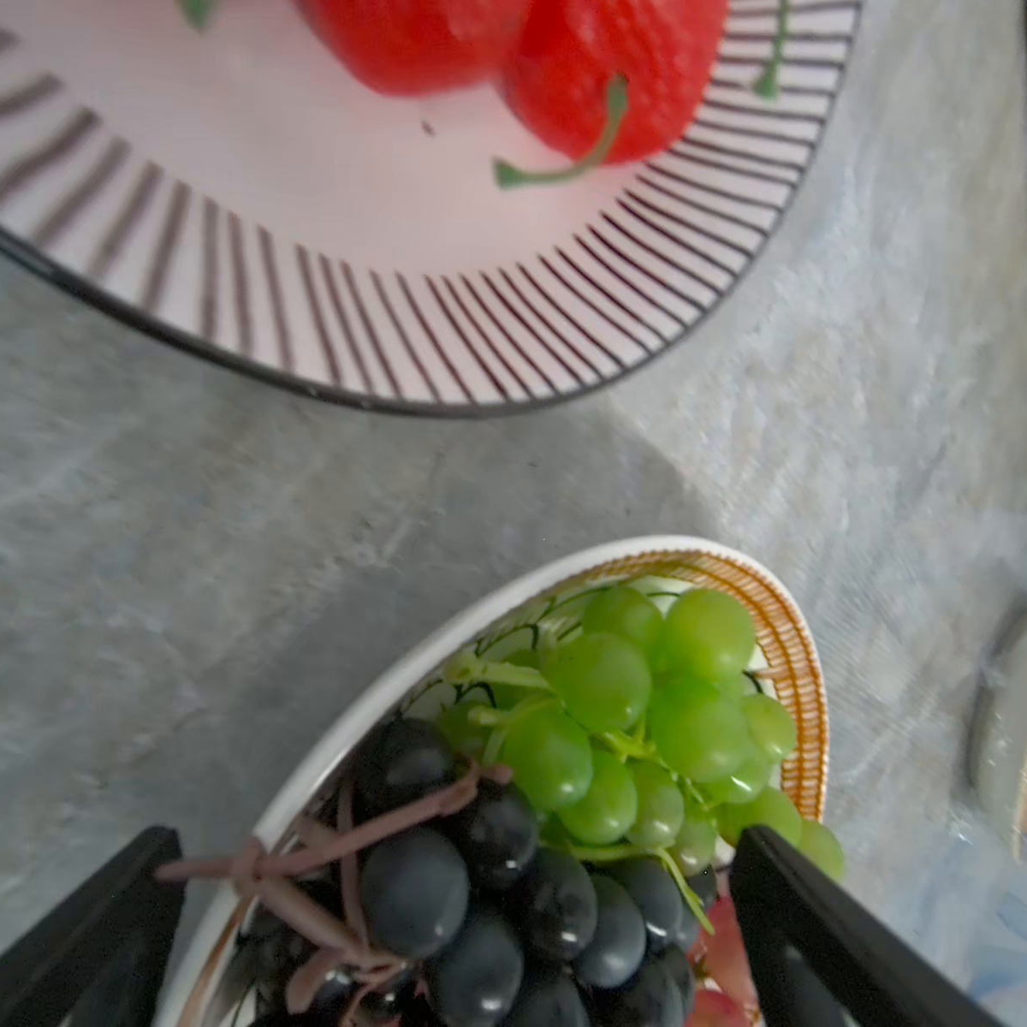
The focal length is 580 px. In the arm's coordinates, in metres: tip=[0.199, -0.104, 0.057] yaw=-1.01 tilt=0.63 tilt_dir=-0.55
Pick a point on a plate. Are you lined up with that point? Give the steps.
Plate: at (282, 216)
Going straight down, the gripper lands at: (350, 714)
Error right in the picture ~ -0.015 m
Error up in the picture ~ 0.095 m
Picture right, in the arm's axes = (cos(yaw), sin(yaw)) = (cos(-1.01), sin(-1.01)) = (0.532, -0.847)
Picture up, in the arm's axes = (-sin(yaw), cos(yaw)) = (0.847, 0.532)
Move = error right * picture right + error up * picture up = -0.015 * (0.532, -0.847) + 0.095 * (0.847, 0.532) = (0.072, 0.063) m
Target = tip + move = (0.199, -0.104) + (0.072, 0.063) = (0.271, -0.041) m
Length of the move = sqrt(0.072**2 + 0.063**2) = 0.096 m
Lined up (within 0.02 m)? 0.096 >= 0.02, so no
